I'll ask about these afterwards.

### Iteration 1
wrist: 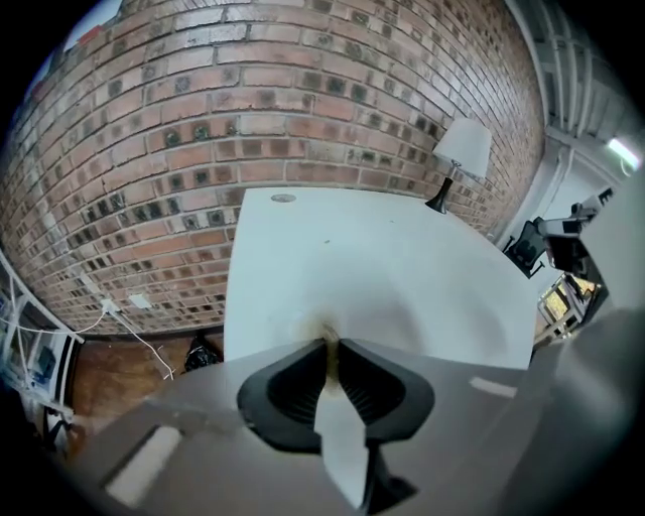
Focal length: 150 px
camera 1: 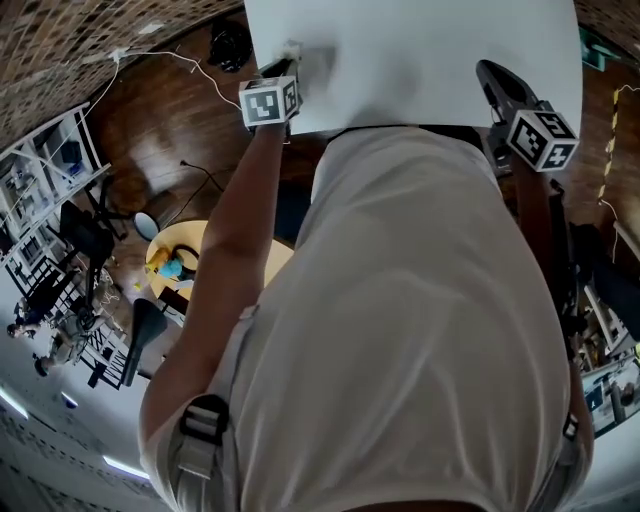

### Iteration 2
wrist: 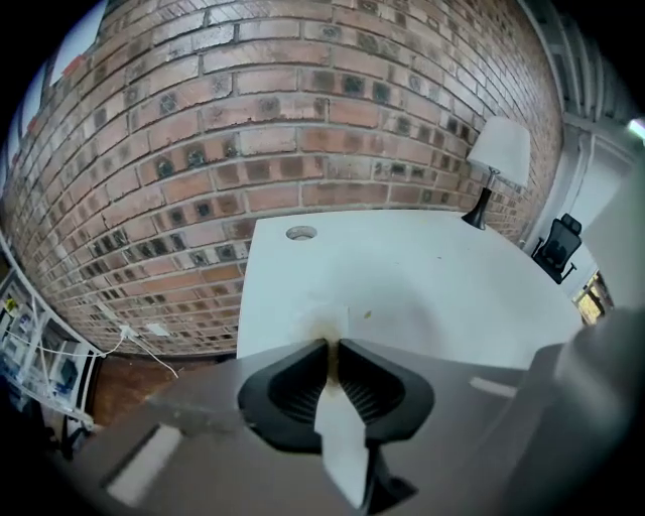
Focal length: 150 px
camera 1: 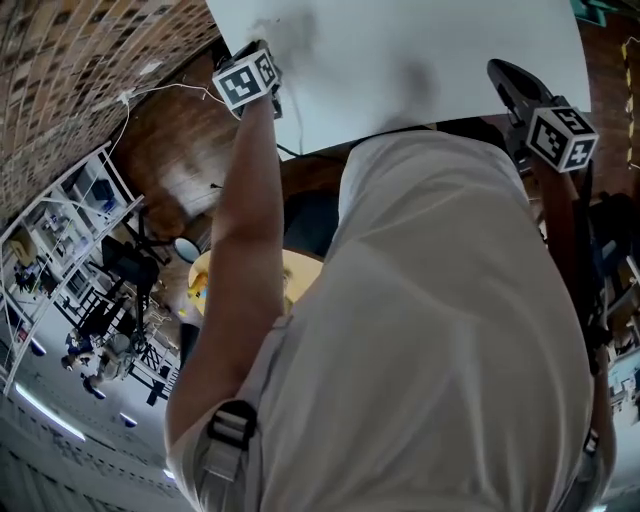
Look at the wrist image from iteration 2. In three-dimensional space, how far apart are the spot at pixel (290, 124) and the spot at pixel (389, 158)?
24.2 centimeters
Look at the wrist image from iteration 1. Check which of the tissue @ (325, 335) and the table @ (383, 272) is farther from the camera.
the table
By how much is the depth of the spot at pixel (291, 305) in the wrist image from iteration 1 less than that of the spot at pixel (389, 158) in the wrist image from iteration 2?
17.3 centimeters
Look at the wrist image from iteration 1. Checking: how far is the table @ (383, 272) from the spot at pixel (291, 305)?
12.7 centimeters
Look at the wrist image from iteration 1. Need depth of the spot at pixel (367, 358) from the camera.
7.6 centimeters
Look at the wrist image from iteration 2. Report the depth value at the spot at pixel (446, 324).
14.3 centimeters
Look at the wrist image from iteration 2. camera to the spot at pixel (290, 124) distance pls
23.0 centimeters
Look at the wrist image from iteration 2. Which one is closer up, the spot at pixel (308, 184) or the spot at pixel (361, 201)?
the spot at pixel (308, 184)
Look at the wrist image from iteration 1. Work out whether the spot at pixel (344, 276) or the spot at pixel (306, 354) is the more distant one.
the spot at pixel (344, 276)
